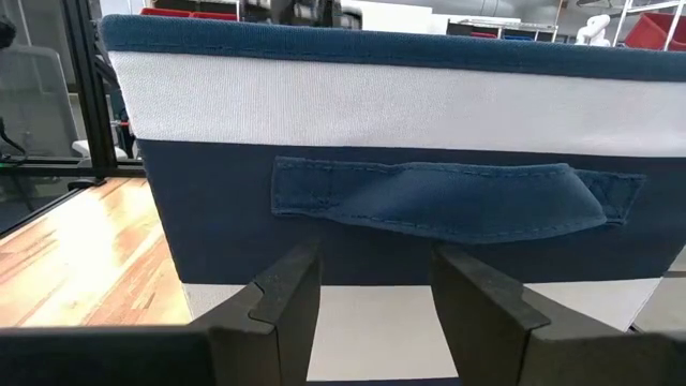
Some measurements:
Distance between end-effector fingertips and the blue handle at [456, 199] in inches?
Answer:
1.2 inches
